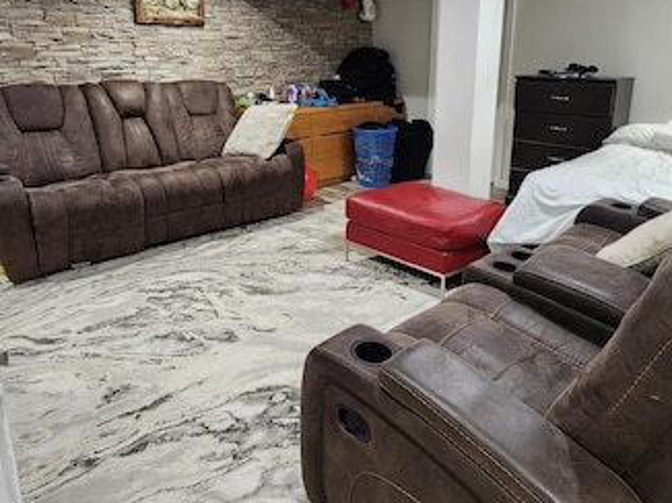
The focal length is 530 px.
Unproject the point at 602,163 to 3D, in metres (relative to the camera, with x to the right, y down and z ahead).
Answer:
(1.73, -0.59, 3.46)

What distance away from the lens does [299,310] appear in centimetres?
287

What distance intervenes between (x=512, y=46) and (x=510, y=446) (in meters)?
4.82

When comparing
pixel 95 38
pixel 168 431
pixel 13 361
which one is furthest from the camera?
pixel 95 38

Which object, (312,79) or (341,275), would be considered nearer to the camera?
(341,275)

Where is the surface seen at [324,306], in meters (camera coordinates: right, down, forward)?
(-0.07, 0.27, 2.92)

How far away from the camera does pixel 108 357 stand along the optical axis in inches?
95.5

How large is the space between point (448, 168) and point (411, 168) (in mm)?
1656

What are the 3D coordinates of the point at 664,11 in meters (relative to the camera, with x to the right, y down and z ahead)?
(2.67, -1.98, 4.19)

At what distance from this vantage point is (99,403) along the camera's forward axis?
2.14 m

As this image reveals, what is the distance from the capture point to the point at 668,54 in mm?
4263

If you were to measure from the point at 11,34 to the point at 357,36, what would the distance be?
3645 millimetres

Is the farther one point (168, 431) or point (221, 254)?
point (221, 254)

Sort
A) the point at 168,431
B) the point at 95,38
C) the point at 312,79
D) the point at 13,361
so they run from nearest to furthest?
the point at 168,431, the point at 13,361, the point at 95,38, the point at 312,79

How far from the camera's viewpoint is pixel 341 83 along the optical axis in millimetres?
5617

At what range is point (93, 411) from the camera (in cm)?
210

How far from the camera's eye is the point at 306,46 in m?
5.49

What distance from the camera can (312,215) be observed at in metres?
4.42

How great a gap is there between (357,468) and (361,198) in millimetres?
2130

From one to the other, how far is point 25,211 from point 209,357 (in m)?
1.51

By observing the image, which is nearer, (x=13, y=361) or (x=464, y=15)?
(x=13, y=361)

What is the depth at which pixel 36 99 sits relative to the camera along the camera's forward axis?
3556 millimetres

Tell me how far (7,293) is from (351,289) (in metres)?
1.94
